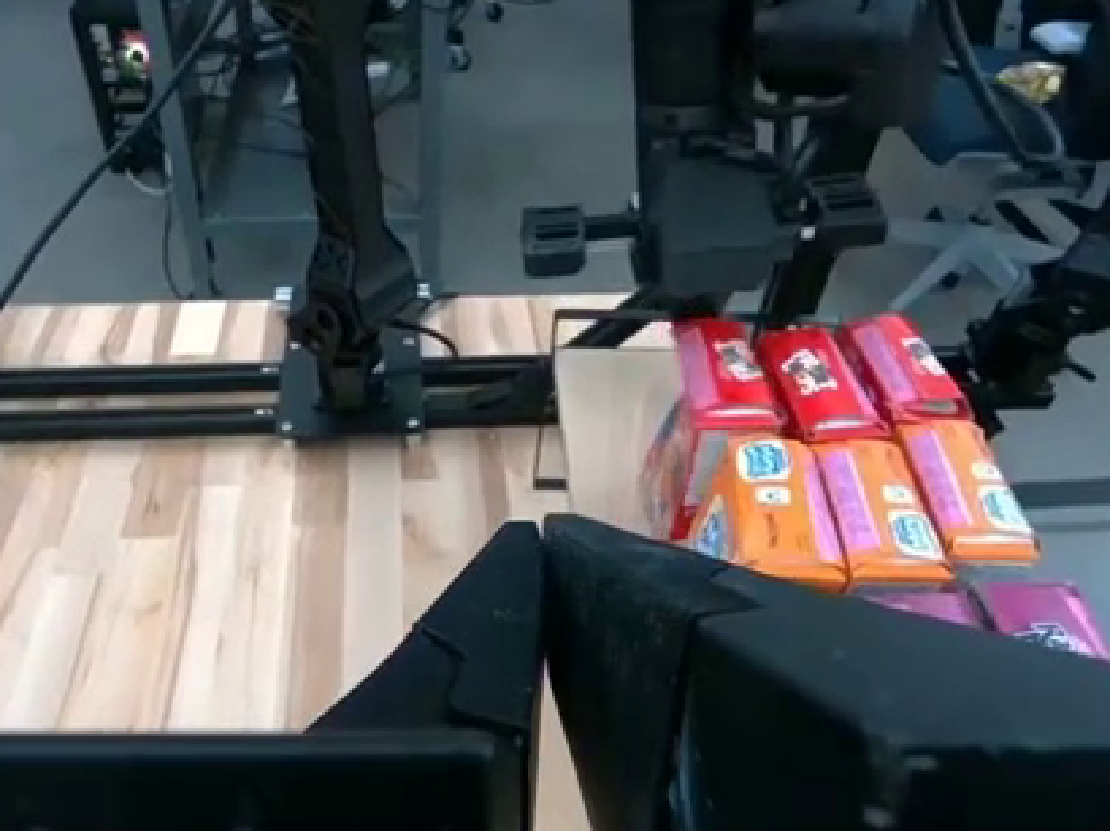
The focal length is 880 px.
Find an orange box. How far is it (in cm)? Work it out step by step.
Position in the image: (984, 531)
Endpoints: (930, 422), (999, 560)
Size in the image = sqrt((999 - 930)**2 + (560 - 422)**2) = 154 px
True size ~ 7.0 cm
Distance from the camera = focal length * true size / size in the image = 880 * 7.0 / 154 = 40.0 cm
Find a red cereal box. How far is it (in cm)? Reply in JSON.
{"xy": [726, 407], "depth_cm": 42.2}
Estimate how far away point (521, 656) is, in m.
0.068
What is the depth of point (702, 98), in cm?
40.2
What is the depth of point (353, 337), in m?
0.711
